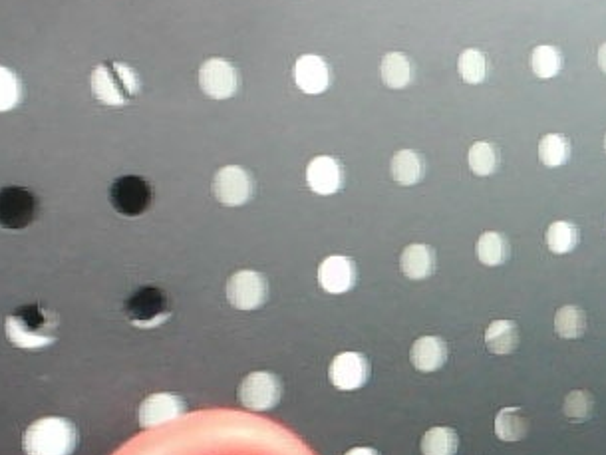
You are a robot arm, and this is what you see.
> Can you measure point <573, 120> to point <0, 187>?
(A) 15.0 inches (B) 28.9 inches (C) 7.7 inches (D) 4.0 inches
(D)
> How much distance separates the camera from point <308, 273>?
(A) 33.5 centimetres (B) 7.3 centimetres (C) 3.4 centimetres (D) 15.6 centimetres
(D)
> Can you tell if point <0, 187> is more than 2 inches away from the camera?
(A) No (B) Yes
(B)
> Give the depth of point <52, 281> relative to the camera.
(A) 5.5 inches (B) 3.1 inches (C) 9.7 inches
(A)
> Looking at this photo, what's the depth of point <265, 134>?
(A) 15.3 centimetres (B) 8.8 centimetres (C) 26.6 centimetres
(A)
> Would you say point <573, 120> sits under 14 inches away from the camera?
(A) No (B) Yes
(B)
